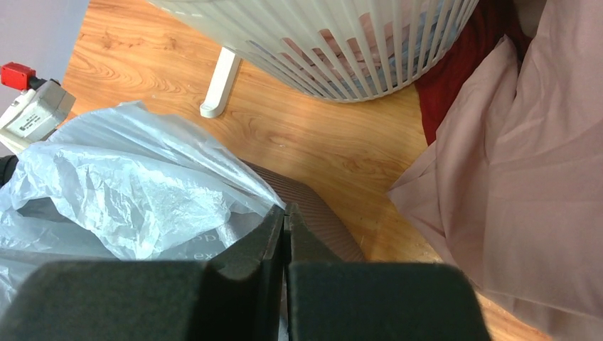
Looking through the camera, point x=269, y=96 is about 48.7 cm away.
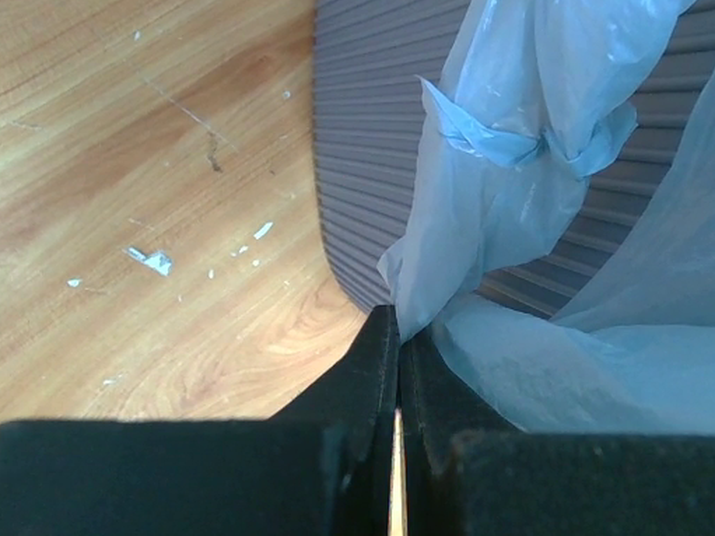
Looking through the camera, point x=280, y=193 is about 24.5 cm away.
